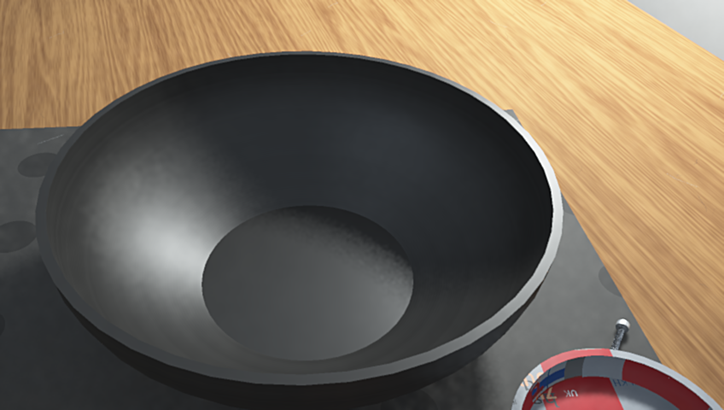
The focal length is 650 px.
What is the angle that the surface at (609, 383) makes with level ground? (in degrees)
about 0 deg

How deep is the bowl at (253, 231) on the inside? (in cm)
about 6.1 cm

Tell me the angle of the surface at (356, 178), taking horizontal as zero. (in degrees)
about 35 deg

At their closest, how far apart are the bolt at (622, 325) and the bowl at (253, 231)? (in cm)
about 5.6 cm

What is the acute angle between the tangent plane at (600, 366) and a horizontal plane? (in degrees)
about 71 deg

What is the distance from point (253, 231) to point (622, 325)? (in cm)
about 17.7 cm

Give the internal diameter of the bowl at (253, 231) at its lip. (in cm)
about 19.6 cm

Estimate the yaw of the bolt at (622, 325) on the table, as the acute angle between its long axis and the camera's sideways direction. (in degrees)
about 59 deg

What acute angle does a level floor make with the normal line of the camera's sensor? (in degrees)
about 40 deg

